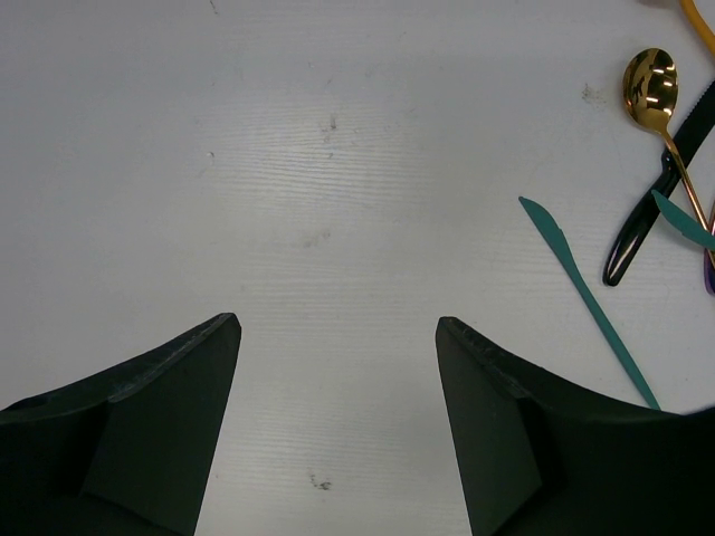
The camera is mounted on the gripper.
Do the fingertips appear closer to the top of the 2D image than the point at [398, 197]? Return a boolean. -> False.
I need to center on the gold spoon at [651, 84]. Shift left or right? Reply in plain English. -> Easy: right.
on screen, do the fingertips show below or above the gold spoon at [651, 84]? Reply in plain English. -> In the photo, the fingertips are below the gold spoon at [651, 84].
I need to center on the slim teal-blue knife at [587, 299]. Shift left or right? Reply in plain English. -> Easy: right.
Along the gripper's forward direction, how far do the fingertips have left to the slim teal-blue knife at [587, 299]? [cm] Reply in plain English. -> About 10.9 centimeters, forward only.
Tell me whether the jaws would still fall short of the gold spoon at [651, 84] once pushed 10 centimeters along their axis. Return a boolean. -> True
